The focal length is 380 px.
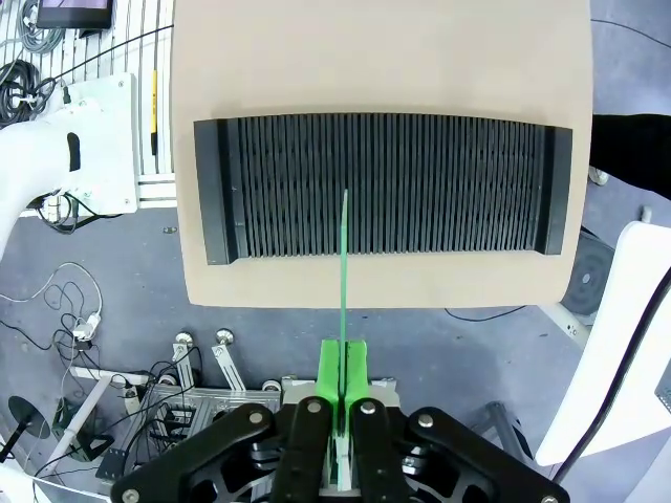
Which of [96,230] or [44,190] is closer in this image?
[44,190]

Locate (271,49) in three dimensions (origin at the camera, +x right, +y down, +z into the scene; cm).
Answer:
(-7.9, -26.3, 40.9)

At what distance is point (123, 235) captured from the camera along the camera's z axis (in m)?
1.369

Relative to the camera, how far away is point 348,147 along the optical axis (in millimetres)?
434

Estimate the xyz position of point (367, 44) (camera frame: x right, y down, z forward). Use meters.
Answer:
(0.041, -0.270, 0.411)

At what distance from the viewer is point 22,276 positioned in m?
1.401

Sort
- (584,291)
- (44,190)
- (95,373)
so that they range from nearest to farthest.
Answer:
(44,190), (584,291), (95,373)

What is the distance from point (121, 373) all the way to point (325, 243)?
1.628 meters

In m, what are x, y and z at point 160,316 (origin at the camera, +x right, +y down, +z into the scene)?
(-0.754, 0.240, 1.497)

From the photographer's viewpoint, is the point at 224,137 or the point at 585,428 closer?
the point at 224,137

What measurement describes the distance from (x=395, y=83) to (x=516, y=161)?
7.41 inches

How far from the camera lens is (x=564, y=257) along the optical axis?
516 millimetres

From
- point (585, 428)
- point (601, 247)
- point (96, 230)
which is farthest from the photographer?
point (96, 230)

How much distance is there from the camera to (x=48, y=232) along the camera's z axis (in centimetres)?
134.2

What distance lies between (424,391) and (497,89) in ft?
5.027

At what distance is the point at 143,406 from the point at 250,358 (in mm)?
533

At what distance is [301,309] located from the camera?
1.512m

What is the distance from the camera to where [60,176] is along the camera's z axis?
0.408m

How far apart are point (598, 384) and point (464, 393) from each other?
1.143 m

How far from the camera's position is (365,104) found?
43.8cm

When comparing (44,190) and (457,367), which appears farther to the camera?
(457,367)

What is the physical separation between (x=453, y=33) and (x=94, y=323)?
1733 mm

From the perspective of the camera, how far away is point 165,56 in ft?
1.682
